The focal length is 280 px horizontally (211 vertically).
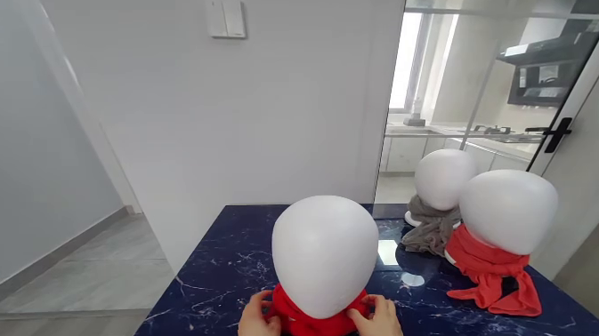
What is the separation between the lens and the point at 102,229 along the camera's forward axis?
2.316m

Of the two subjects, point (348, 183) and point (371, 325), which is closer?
point (371, 325)

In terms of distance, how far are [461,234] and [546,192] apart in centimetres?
18.8

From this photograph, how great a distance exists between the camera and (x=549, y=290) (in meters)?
0.468

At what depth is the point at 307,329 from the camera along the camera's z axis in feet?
1.176

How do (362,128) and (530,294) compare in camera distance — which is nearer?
(530,294)

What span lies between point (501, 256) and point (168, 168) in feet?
3.938

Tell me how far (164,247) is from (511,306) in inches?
46.84

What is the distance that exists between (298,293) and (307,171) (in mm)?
590

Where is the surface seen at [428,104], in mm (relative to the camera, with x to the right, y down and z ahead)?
(1404, -891, 3163)

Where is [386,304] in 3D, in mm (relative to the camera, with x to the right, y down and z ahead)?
(140, 289, 384)

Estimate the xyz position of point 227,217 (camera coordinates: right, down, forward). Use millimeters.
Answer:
(-227, 209, 869)

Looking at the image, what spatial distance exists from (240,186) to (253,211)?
0.415ft

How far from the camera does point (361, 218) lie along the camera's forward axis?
381 mm

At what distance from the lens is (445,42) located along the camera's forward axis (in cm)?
304.0

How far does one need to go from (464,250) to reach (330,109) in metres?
0.615

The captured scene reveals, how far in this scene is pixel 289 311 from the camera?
39.6 cm

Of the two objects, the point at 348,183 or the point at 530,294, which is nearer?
the point at 530,294

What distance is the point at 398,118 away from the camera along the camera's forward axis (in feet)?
10.885

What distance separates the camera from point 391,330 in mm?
326

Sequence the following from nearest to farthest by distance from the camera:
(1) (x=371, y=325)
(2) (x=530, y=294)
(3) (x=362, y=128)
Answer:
(1) (x=371, y=325) < (2) (x=530, y=294) < (3) (x=362, y=128)

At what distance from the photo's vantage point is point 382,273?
555mm

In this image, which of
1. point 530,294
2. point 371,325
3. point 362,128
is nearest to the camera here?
point 371,325
